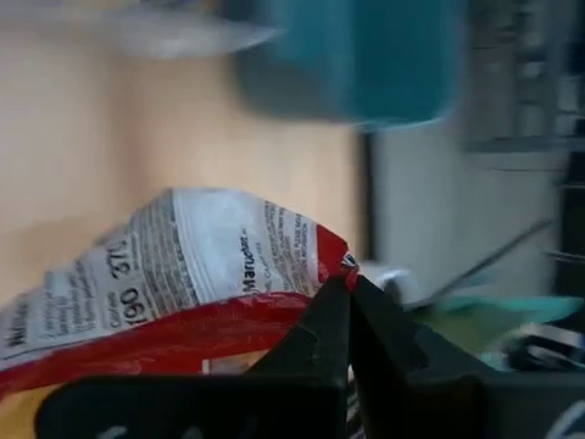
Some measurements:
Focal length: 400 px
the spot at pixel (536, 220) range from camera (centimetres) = 288
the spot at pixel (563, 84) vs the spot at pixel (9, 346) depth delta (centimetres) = 213
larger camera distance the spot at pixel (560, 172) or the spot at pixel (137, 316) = spot at pixel (560, 172)
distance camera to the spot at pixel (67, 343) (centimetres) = 11
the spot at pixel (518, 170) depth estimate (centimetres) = 279
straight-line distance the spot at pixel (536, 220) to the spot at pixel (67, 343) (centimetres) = 337
